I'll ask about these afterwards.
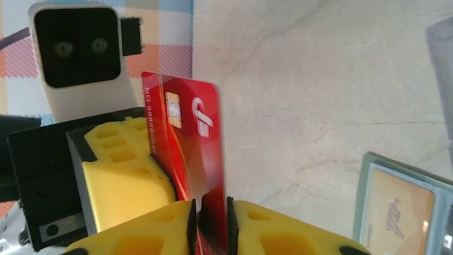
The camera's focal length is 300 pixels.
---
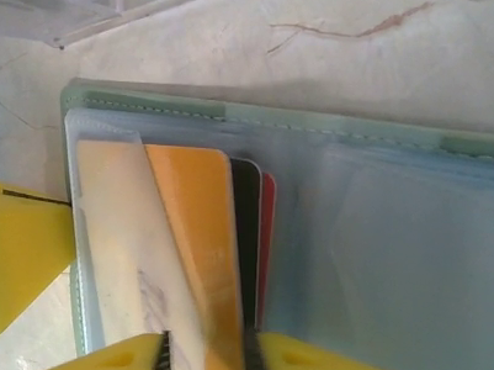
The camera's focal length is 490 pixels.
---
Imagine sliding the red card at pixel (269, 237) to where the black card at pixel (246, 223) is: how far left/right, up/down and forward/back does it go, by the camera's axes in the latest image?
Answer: 0.2 in left, 0.1 in up, 0.0 in back
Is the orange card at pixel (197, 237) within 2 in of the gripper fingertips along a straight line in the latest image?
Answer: yes
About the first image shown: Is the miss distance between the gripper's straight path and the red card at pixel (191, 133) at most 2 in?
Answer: yes
